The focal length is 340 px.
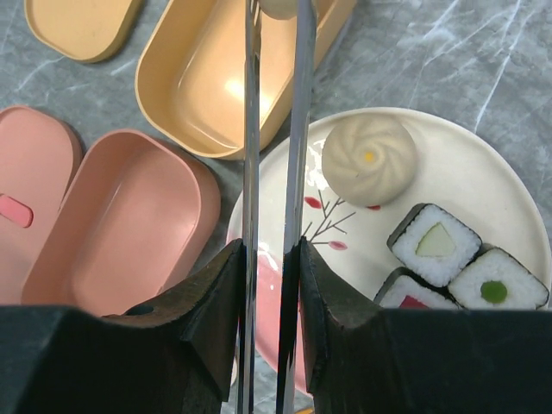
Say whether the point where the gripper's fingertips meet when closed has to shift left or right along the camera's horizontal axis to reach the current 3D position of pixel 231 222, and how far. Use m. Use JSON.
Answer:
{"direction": "left", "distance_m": 0.032}

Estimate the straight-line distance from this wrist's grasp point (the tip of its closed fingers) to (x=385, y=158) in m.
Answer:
0.094

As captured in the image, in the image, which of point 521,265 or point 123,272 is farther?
point 123,272

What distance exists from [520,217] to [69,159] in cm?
34.4

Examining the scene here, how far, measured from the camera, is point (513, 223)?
8.33 inches

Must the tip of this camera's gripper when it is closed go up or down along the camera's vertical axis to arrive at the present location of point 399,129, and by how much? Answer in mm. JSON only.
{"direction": "up", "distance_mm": 64}

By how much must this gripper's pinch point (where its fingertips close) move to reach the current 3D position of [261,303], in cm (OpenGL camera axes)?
(-1.0, -5.5, -10.4)

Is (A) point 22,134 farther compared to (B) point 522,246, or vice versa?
(A) point 22,134

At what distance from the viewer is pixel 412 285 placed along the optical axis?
20.4cm

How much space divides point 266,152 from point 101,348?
0.715 feet

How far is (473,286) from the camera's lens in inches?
7.83

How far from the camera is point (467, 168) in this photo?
21.8cm

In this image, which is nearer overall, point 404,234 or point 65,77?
point 404,234

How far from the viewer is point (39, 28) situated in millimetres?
293

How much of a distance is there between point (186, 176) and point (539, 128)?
247 mm

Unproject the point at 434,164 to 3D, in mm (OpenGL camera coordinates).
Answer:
(100, 27, -223)

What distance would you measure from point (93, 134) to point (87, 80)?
0.157 feet

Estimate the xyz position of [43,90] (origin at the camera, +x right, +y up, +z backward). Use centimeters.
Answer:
(-21.7, 10.4, -30.4)

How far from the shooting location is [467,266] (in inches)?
7.91

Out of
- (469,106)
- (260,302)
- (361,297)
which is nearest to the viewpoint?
(361,297)

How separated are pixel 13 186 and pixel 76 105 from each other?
0.096m

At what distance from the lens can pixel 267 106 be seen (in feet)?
0.821

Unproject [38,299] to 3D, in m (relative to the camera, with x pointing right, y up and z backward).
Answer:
(-0.199, -0.077, -0.273)

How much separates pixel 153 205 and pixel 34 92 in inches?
6.38

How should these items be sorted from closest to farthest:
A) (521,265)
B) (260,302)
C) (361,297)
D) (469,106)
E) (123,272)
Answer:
(361,297)
(521,265)
(469,106)
(260,302)
(123,272)

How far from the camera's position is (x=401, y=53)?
0.762ft

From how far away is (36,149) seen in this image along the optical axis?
0.298 metres
